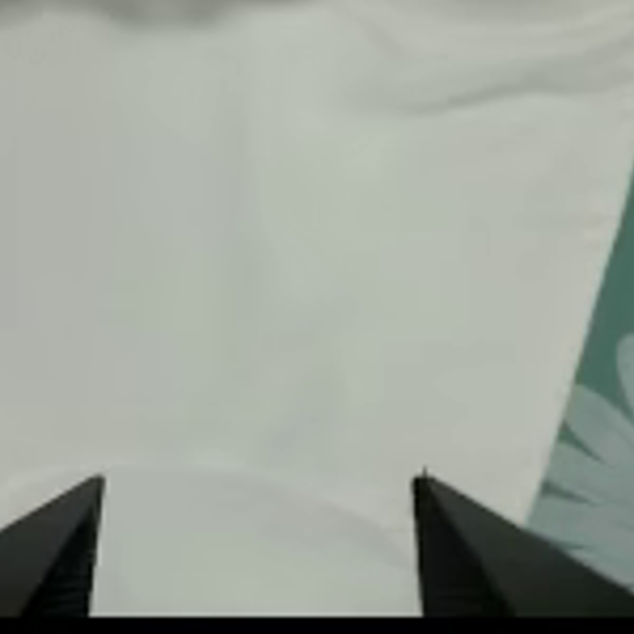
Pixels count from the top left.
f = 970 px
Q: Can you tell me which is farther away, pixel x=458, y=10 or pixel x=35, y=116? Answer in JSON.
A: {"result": "pixel x=35, y=116"}
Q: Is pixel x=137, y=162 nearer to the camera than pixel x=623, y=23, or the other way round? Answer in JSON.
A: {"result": "pixel x=623, y=23"}
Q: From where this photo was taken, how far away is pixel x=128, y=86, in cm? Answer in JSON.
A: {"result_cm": 29.8}
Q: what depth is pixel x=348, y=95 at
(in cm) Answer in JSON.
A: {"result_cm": 27.2}
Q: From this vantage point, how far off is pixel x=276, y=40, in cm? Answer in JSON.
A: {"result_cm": 27.4}
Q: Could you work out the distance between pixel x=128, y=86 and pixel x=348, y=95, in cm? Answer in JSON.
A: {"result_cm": 7.3}
